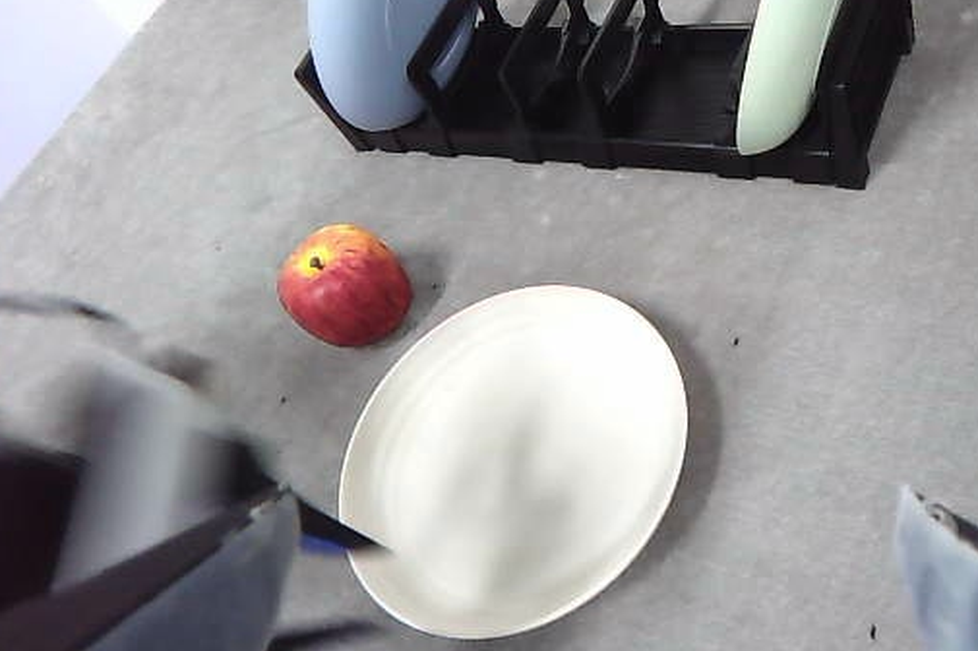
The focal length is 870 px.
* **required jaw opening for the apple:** 77mm
